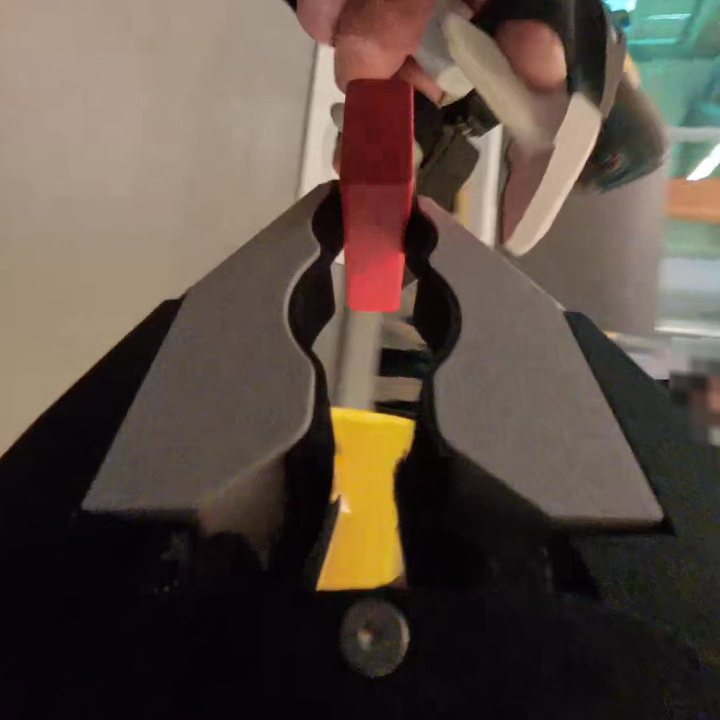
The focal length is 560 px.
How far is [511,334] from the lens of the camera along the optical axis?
8.9cm

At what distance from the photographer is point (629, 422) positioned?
77 millimetres

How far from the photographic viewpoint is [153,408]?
0.259ft

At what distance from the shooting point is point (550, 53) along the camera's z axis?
0.15 m

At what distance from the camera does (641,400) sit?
80 millimetres

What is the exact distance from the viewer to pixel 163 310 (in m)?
0.09

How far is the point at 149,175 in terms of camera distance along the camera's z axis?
0.33m

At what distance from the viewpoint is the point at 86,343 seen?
1.007 feet

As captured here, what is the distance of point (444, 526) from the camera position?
0.08 m
